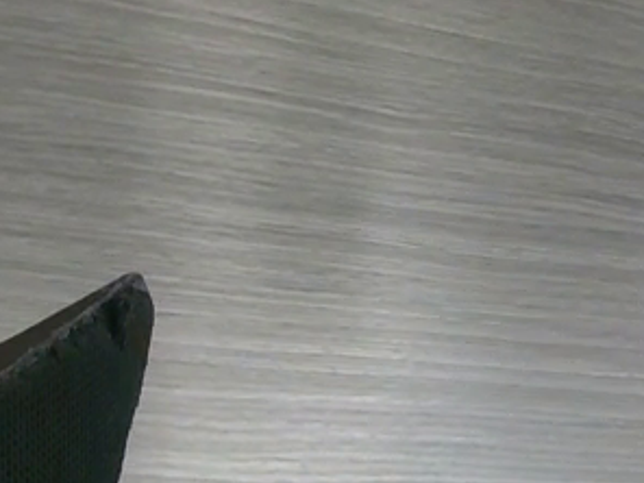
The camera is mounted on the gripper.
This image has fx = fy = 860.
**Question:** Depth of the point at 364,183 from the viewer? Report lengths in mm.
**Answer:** 337 mm

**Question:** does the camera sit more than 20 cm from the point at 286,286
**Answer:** Yes

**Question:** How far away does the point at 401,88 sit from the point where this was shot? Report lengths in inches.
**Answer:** 13.4 in

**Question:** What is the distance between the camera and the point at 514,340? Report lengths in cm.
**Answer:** 34.6 cm

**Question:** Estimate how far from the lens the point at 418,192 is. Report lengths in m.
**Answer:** 0.341 m

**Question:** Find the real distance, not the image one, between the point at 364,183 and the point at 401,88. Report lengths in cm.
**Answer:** 4.2 cm

